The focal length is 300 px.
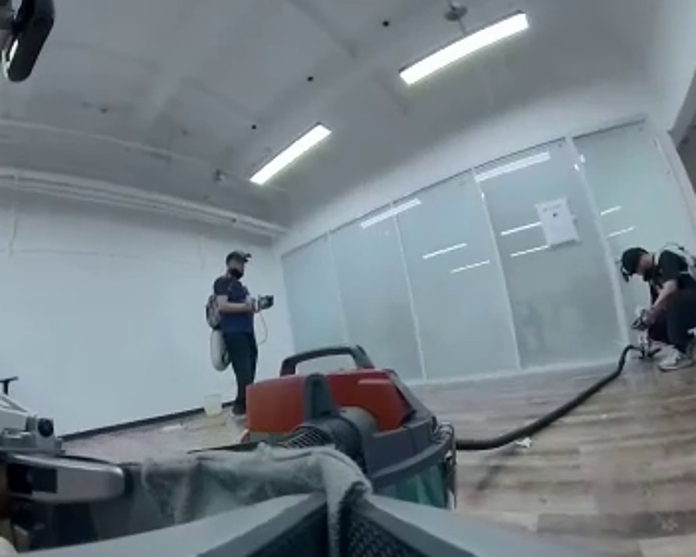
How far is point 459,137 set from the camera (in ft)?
12.42

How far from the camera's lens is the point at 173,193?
13.985 ft

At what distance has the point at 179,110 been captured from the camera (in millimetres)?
3614

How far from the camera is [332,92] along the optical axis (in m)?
3.71

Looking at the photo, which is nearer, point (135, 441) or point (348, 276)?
point (135, 441)

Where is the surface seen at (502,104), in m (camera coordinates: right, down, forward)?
(1.890, -2.252, 3.469)

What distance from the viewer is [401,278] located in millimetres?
4028

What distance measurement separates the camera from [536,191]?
124.57 inches

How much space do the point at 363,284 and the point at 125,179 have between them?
148.35 inches

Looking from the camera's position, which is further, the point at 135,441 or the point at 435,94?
the point at 435,94

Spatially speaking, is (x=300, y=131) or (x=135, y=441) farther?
(x=300, y=131)

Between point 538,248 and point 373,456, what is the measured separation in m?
3.52

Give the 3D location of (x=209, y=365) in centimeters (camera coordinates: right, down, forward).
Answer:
(-201.7, 119.2, 393.1)

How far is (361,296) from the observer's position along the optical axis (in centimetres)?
437.6

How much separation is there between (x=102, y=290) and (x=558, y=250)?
17.526 feet

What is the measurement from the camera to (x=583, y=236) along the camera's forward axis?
2.81 m

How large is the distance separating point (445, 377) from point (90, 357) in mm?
4379

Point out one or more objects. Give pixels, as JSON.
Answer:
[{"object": "vacuum cleaner", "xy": [349, 411]}]
